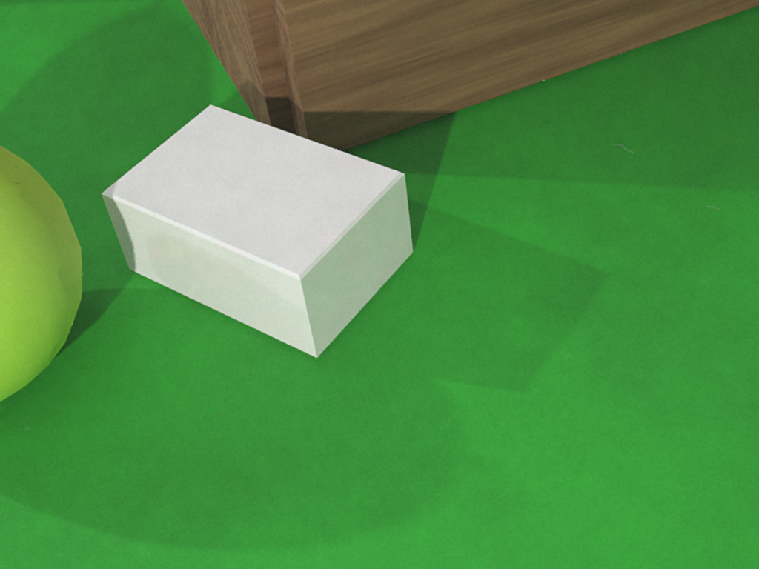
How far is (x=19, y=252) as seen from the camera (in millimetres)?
251

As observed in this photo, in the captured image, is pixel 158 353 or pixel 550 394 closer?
pixel 550 394

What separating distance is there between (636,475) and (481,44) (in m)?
0.154

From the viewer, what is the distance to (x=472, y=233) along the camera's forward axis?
1.031 feet

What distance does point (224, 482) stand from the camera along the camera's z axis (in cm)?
26.0

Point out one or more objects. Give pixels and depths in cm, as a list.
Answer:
- box [263,226]: 27.9 cm

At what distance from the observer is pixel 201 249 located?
283mm

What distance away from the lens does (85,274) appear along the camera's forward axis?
319mm

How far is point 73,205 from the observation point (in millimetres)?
343

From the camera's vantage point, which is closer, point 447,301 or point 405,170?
point 447,301

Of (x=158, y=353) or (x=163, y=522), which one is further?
(x=158, y=353)

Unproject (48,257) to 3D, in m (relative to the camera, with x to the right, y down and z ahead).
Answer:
(-0.081, -0.007, 0.259)

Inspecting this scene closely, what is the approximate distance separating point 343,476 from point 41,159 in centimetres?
17.4

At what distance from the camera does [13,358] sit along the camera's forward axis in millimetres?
256

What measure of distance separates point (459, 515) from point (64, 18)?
28.4cm

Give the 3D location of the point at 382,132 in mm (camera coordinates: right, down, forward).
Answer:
(1, -50, 346)

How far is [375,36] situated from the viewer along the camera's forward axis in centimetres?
32.2

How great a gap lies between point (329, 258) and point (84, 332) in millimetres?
79
